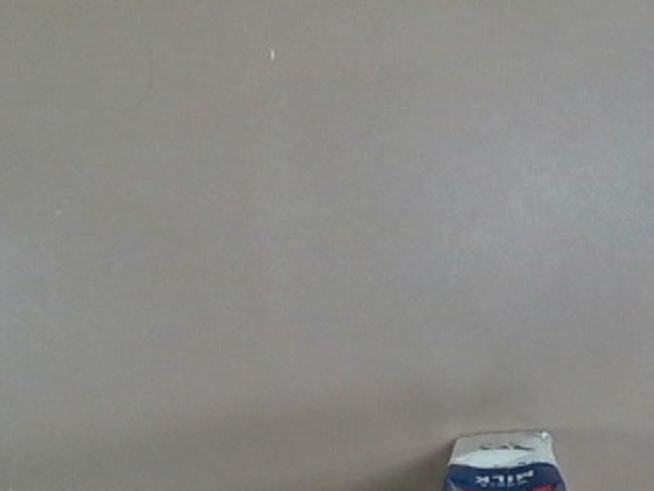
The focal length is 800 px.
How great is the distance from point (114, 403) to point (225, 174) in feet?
0.650

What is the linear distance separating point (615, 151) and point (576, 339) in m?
0.143

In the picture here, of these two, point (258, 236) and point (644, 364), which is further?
point (258, 236)

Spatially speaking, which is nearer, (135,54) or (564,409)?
(564,409)

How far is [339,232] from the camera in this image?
0.614 metres

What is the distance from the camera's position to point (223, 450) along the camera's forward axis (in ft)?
2.053

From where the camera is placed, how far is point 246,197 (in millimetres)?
627

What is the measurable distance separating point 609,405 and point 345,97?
1.001 feet

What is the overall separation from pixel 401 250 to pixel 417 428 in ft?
0.447

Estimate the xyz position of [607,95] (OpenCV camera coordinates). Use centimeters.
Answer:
(20.7, -11.1, 58.2)

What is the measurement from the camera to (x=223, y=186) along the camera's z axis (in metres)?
0.630

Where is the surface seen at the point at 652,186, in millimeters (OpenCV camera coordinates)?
(241, -45, 574)

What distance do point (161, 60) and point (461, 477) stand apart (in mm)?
382

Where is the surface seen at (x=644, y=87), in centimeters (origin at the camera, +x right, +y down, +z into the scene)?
(23.3, -11.7, 57.7)

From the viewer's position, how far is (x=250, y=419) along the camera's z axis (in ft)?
2.043

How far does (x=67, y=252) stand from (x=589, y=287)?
40.0 centimetres

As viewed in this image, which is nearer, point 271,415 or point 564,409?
point 564,409

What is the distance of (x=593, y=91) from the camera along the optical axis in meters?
0.584

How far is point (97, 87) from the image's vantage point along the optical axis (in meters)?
0.649

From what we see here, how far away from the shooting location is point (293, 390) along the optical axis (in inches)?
24.30

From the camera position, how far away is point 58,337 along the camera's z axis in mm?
651
